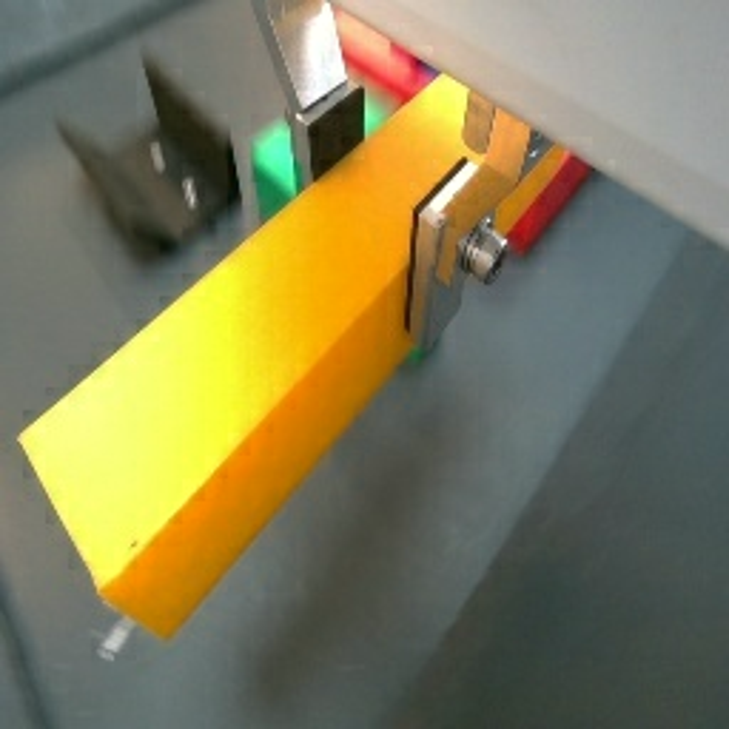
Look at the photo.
Operator: I want to know how far the point at [306, 630] is from the camera.
A: 224 millimeters B: 119 millimeters
Robot: A
Operator: What's the 3D distance the green block @ [274, 158] to the fixture @ [152, 158]?
A: 132 millimeters B: 69 millimeters
Robot: A
Operator: delta depth the green block @ [274, 158] vs the point at [271, 687]?
A: 59 millimeters B: 105 millimeters
Robot: B
Operator: how far between the point at [234, 58] and the point at [306, 630]
A: 64 millimeters B: 228 millimeters C: 121 millimeters D: 430 millimeters
Robot: D
